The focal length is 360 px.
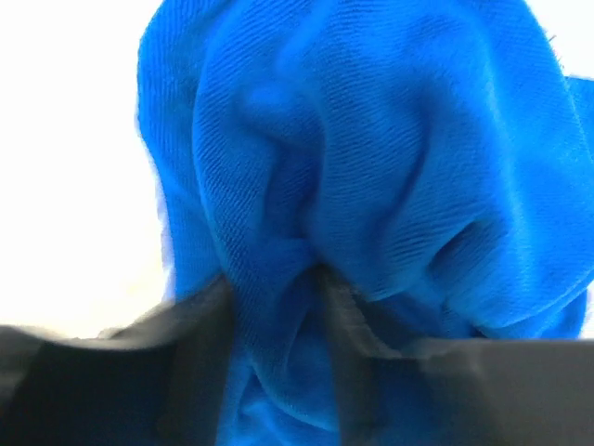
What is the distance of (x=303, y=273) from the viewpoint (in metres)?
0.14

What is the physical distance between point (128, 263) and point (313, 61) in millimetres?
102

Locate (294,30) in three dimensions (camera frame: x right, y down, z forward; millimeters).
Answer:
(0, -61, 113)

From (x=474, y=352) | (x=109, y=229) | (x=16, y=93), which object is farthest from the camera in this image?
(x=109, y=229)

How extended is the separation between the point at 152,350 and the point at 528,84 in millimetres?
137

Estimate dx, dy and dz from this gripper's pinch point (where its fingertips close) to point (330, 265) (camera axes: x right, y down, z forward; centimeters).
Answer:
(1.9, -0.3, -1.5)

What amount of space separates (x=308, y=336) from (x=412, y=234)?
0.189 ft

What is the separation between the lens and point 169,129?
0.12 metres

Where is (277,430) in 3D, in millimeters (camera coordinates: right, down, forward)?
(-8, 92, 161)

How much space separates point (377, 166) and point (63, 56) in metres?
0.11

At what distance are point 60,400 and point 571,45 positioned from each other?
0.20 m

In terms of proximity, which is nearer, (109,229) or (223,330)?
(223,330)

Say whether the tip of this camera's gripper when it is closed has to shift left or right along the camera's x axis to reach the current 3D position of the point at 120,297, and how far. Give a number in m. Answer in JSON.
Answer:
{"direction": "left", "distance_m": 0.066}

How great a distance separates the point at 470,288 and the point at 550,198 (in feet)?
0.14

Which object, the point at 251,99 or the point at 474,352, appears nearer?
the point at 474,352

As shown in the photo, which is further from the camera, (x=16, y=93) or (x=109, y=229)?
(x=109, y=229)

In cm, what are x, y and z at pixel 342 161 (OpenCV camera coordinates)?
(1.5, -2.1, 12.1)

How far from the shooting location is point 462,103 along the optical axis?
0.369 ft

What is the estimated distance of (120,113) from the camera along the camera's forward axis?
123 mm

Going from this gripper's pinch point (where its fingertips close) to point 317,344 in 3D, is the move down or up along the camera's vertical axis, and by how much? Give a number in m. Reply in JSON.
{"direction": "down", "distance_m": 0.030}

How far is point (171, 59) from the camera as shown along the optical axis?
11.7cm

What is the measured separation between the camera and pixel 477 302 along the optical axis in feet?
0.42

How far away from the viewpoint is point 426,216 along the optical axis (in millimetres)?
121

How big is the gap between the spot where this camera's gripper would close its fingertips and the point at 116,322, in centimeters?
7.3

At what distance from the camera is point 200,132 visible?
0.388 ft

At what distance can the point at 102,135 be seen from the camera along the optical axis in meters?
0.12

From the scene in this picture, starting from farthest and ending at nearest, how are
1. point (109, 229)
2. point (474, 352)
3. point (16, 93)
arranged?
point (109, 229) > point (16, 93) > point (474, 352)
